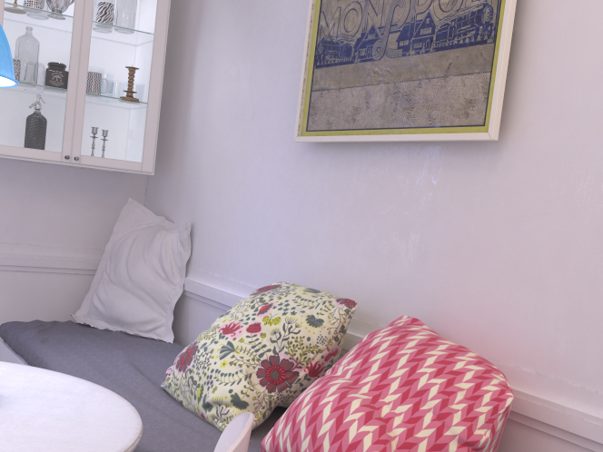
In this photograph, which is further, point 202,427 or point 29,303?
point 29,303

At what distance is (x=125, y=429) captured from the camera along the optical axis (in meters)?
1.78

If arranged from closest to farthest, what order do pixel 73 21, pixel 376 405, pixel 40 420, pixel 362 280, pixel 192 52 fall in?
1. pixel 40 420
2. pixel 376 405
3. pixel 362 280
4. pixel 73 21
5. pixel 192 52

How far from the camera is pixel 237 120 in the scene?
3.45 metres

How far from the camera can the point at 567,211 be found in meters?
1.97

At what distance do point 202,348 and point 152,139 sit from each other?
1587 mm

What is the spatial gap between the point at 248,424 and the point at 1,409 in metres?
0.89

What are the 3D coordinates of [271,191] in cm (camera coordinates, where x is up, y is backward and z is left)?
(14, -316, 12)

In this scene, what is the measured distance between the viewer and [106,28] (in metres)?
3.68

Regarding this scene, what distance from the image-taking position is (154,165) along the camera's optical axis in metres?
3.87

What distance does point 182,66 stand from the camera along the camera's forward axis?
3973 mm

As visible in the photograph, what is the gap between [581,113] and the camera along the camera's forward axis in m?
1.97

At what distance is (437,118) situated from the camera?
230cm

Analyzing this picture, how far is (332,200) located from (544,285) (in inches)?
37.9

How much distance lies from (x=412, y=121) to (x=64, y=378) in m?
1.24

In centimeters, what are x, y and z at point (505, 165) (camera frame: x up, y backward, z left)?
(16, -215, -53)

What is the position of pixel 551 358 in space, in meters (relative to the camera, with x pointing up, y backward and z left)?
(-0.32, -1.97, -0.61)

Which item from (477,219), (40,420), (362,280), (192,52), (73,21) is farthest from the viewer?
(192,52)

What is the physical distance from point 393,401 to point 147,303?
6.78ft

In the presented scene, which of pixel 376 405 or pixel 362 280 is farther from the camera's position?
pixel 362 280

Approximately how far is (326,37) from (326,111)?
257mm

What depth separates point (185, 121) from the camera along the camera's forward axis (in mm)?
3899

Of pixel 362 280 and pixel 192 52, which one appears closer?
pixel 362 280
